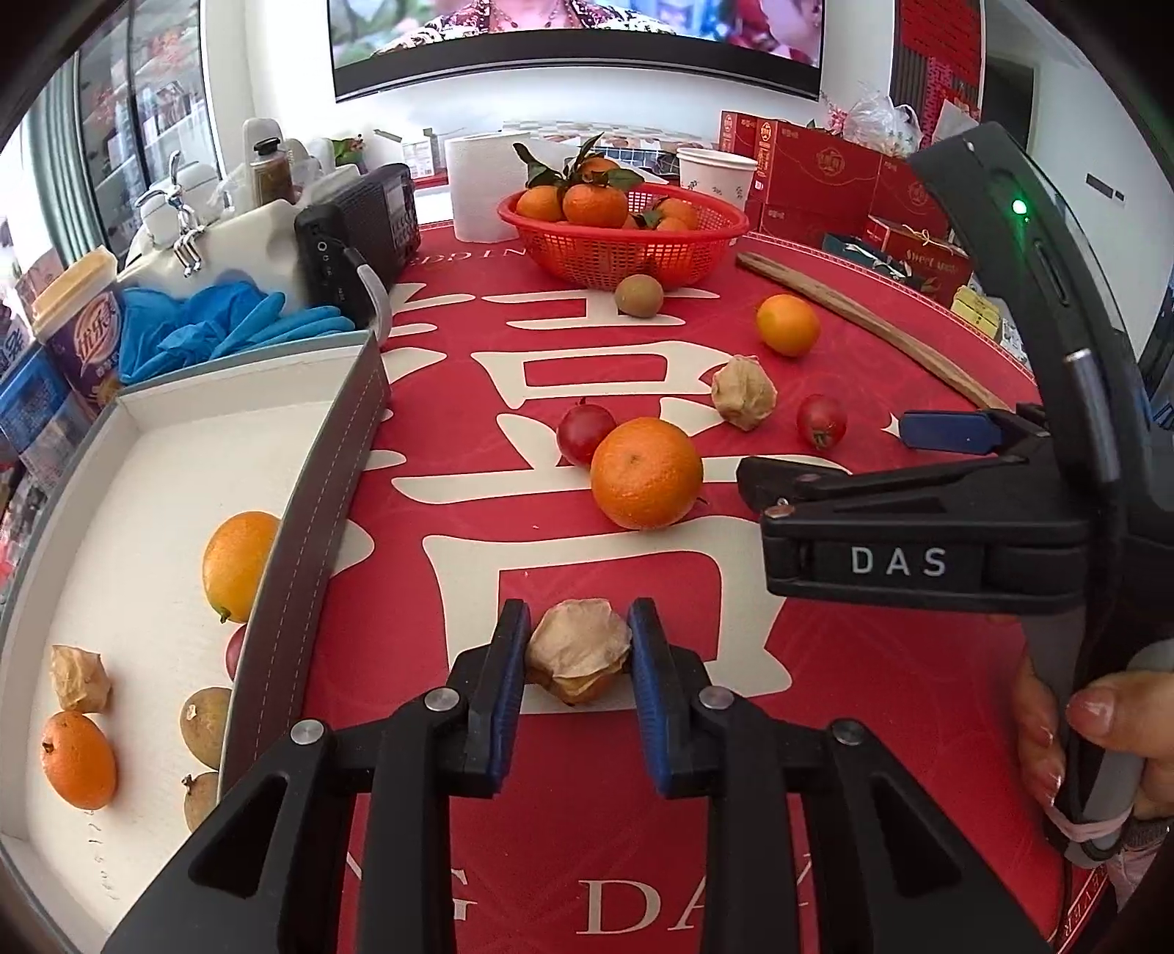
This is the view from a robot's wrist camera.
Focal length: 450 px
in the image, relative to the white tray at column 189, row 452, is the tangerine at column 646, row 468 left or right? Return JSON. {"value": "right"}
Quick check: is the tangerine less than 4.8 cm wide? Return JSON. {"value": true}
